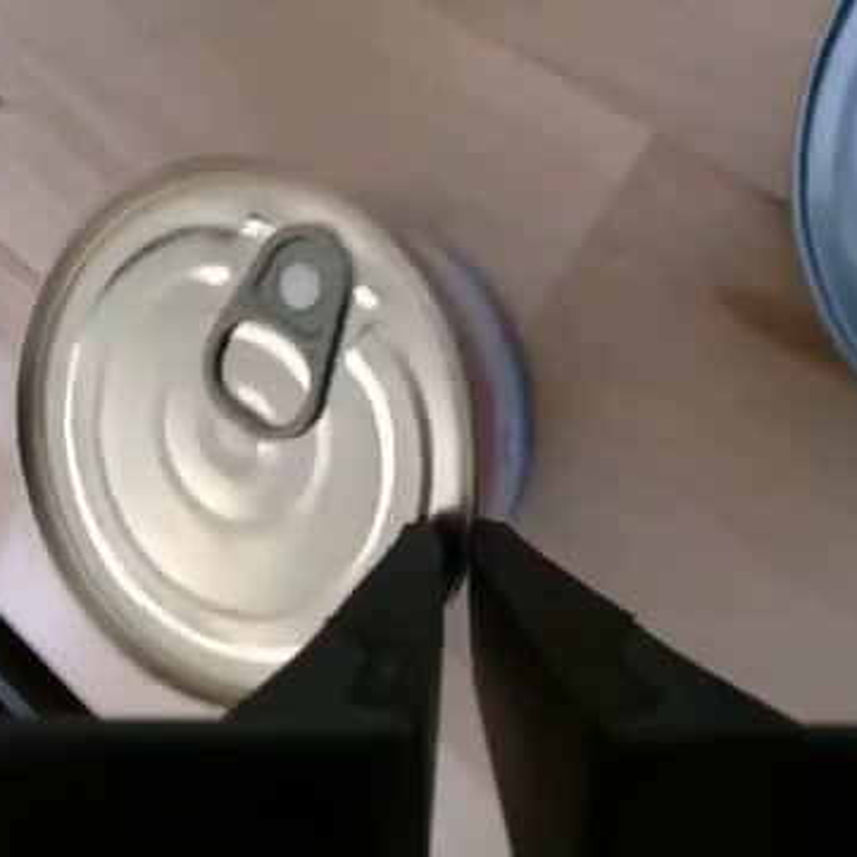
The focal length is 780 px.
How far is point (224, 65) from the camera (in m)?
0.166
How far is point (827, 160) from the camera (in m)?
0.096
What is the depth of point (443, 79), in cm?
14.5
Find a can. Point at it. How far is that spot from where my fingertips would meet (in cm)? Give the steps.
Where the fingertips would meet: pixel (457, 558), depth ≈ 10.9 cm
Can: pixel (277, 403), depth ≈ 12.3 cm
Forward = object depth - fingertip depth = 12.3 - 10.9 = 1.4 cm
Right of the fingertips ≈ -2.7 cm
Down from the fingertips ≈ -2.2 cm
Total distance = √(forward² + right² + down²) = √(1.4² + (-2.7)² + (-2.2)²) = 3.8 cm
